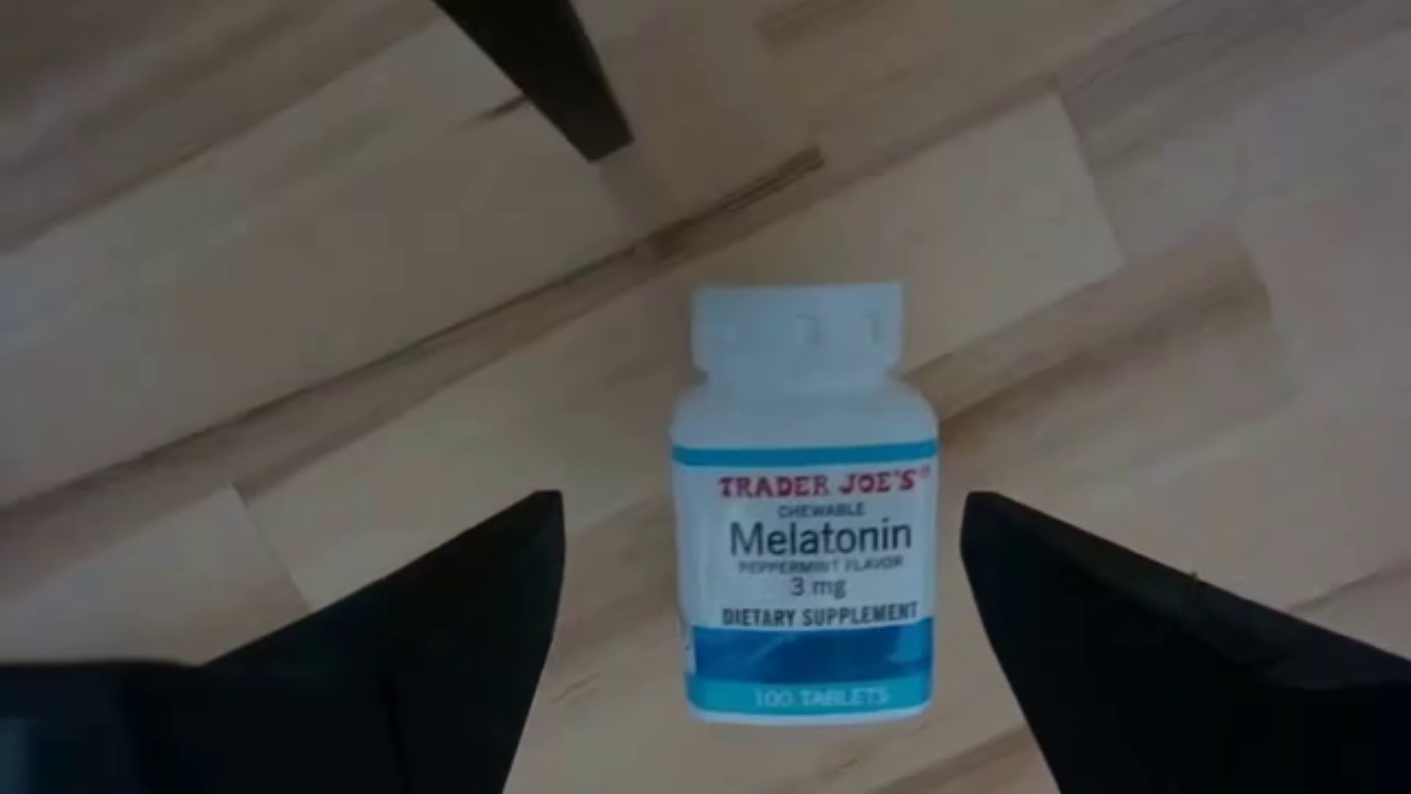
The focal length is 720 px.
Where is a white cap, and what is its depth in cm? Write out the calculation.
Location: (766, 329)
Endpoints: (692, 333), (900, 328)
Size in pixels = √((900 - 692)² + (333 - 328)²) = 208 px
Real size ≈ 3.7 cm
Depth = focal length · real size / size in pixels = 720 · 3.7 / 208 = 12.8 cm
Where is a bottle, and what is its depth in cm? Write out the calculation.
Location: (805, 448)
Endpoints: (805, 287), (805, 724)
Size in pixels = 724 - 287 = 437 px
Real size ≈ 8.0 cm
Depth = focal length · real size / size in pixels = 720 · 8.0 / 437 = 13.2 cm
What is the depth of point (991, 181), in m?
0.151
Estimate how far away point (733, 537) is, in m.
0.126
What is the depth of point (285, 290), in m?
0.157
